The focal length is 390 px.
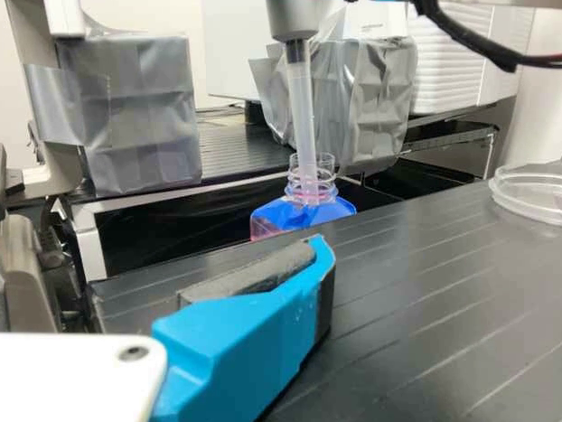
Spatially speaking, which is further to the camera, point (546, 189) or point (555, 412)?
point (546, 189)

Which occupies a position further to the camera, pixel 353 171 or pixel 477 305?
pixel 353 171

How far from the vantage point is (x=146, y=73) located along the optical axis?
0.963ft

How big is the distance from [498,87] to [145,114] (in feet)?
1.66

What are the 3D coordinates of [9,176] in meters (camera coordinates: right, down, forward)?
(-0.202, -0.026, 0.295)

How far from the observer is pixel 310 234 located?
0.25 meters

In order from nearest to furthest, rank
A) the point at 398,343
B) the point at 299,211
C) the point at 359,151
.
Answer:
the point at 398,343
the point at 299,211
the point at 359,151

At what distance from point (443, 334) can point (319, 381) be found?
0.06m

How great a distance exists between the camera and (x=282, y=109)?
1.599 feet

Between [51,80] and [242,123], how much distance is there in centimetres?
43.7

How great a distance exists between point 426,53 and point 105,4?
2.128ft

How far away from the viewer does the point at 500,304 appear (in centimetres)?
17.8

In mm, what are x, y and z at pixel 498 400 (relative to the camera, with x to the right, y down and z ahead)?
(69, 61, 128)

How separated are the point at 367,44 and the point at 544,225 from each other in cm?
21.0

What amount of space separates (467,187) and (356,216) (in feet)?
0.40

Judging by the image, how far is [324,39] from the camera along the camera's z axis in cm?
42.0

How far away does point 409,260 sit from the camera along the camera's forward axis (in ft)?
0.71

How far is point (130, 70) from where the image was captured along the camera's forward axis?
0.29 meters

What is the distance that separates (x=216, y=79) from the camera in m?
0.67

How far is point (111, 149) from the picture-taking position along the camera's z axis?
296 mm

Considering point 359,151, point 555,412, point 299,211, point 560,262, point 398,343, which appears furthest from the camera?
point 359,151

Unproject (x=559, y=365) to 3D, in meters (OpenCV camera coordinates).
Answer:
(0.099, 0.055, 0.143)
